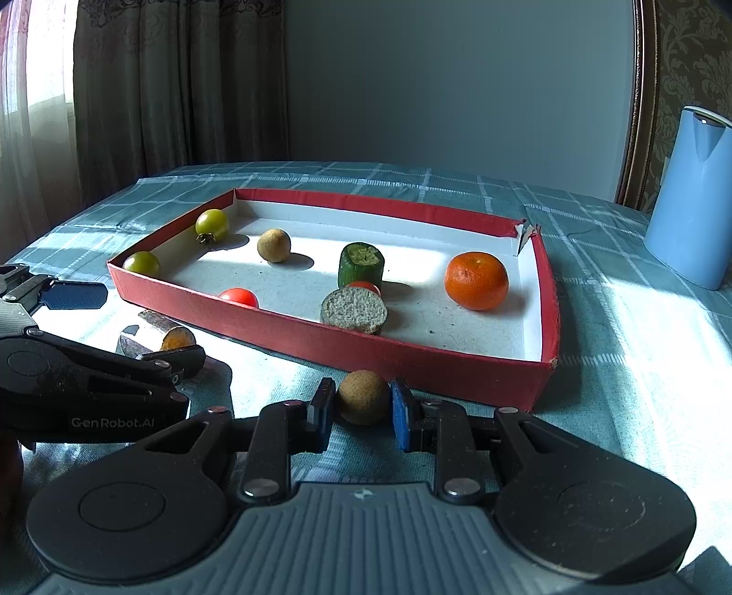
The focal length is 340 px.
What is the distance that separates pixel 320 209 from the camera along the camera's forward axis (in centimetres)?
34.5

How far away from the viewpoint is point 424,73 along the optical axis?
92.9 cm

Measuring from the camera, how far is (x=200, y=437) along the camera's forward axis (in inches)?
2.78

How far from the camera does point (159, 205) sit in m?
0.436

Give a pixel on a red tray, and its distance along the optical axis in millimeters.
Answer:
[439,362], 156 millimeters

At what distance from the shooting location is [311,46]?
40.61 inches

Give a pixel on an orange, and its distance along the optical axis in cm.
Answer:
[476, 280], 21.8 cm

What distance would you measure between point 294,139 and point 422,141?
0.549 m

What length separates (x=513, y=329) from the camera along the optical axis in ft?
0.709

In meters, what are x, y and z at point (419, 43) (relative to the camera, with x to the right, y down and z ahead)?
(0.192, -0.862, 0.875)

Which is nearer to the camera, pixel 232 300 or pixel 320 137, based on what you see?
pixel 232 300

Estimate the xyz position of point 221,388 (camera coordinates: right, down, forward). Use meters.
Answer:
(-0.077, 0.046, 0.174)

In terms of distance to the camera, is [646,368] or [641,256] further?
[641,256]

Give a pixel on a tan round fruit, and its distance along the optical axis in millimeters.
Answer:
(364,396), 134 millimeters

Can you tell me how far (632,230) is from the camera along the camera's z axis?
0.414 m

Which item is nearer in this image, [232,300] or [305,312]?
[232,300]

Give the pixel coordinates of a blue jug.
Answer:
(693,197)

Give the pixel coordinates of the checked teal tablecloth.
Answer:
(641, 321)

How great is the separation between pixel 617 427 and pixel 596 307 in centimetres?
12.6

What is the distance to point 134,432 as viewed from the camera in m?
0.098

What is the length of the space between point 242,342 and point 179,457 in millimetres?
151

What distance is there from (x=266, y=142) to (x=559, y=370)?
4.478 feet
